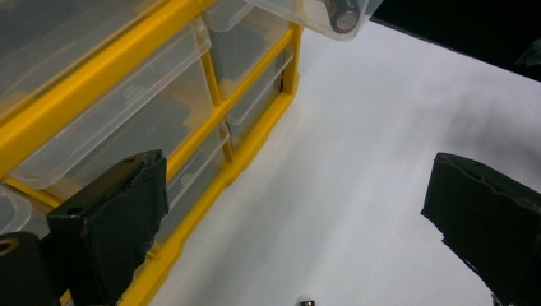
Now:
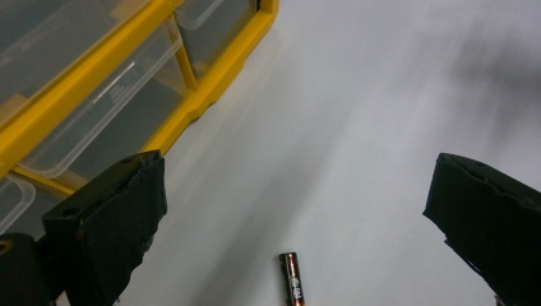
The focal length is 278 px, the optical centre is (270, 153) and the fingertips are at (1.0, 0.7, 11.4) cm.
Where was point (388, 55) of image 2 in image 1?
[389, 127]
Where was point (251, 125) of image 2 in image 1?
[276, 189]
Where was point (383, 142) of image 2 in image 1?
[386, 203]
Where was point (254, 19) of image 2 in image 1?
[278, 99]
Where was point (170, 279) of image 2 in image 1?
out of view
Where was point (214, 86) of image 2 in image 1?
[247, 156]
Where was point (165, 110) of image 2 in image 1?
[208, 179]
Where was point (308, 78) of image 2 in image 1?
[322, 147]
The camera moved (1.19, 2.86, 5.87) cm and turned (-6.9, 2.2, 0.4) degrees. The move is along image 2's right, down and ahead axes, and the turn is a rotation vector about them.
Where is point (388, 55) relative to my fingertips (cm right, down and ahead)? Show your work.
Match in image 1: (389, 127)
Lens distortion: small
Without the rotation = (389, 127) rotated by (6.9, -2.2, -0.4) degrees = (378, 93)
Shift in y = 93 − 55 = 38 px
Pixels from centre = 93 − 153 = -60 px
Depth = (focal length × move down − pixels from centre × move ahead) / shift = (278 × 2.86 − (-60) × 5.87) / 38 = (795.08 − (-352.2)) / 38 = 1147.28 / 38 = 30.2 cm
Right of the camera ≈ 13.0 cm
Down from the camera ≈ -10.8 cm
From the fingertips = (right, down, depth) − fingertips = (13.0, -10.8, 30.2) − (1.0, 0.7, 11.4) = (12.0, -11.5, 18.8) cm
Would closing now pinch that exact spot? no
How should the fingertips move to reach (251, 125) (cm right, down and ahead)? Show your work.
Match in image 1: (276, 189)
Lens distortion: small
Without the rotation = (276, 189) rotated by (6.9, -2.2, -0.4) degrees = (265, 155)
Shift in y = 155 − 125 = 30 px
Pixels from centre = 155 − 153 = 2 px
Depth = (focal length × move down − pixels from centre × move ahead) / shift = (278 × 2.86 − 2 × 5.87) / 30 = (795.08 − 11.74) / 30 = 783.34 / 30 = 26.1 cm
Right of the camera = (x − centre x) × depth / focal length = (251 − 270) × 26.1 / 278 = -1.8 cm
Down from the camera = (y − centre y) × depth / focal length = (125 − 153) × 26.1 / 278 = -2.6 cm
From the fingertips = (right, down, depth) − fingertips = (-1.8, -2.6, 26.1) − (1.0, 0.7, 11.4) = (-2.8, -3.3, 14.7) cm
Would closing now pinch that exact spot? no
